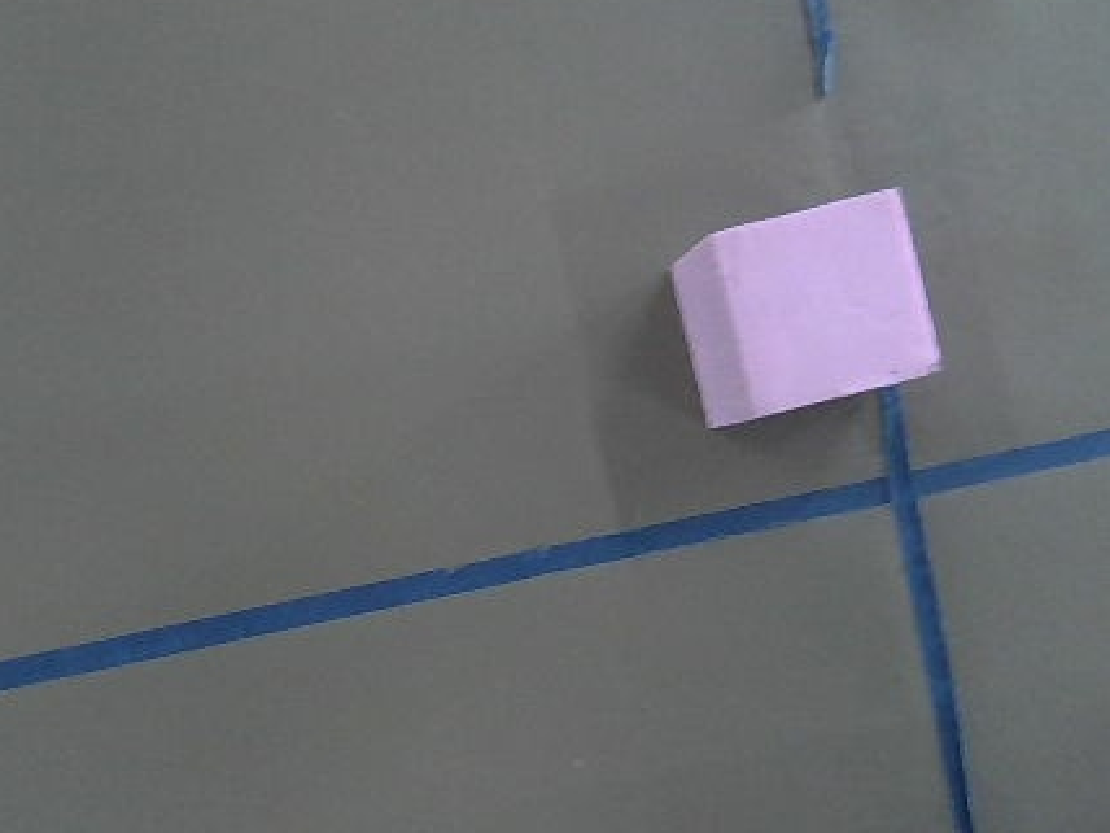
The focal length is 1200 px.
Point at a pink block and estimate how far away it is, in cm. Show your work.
Position in the image: (807, 310)
Edges: (688, 336), (922, 278)
Size in the image = √((922 − 688)² + (336 − 278)²) = 241 px
True size ≈ 8.1 cm
Distance from the camera = focal length × true size ÷ size in the image = 1200 × 8.1 ÷ 241 = 40.3 cm
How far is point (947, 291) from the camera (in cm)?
45.8
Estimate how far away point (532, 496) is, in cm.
43.5
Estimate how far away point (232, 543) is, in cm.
42.4
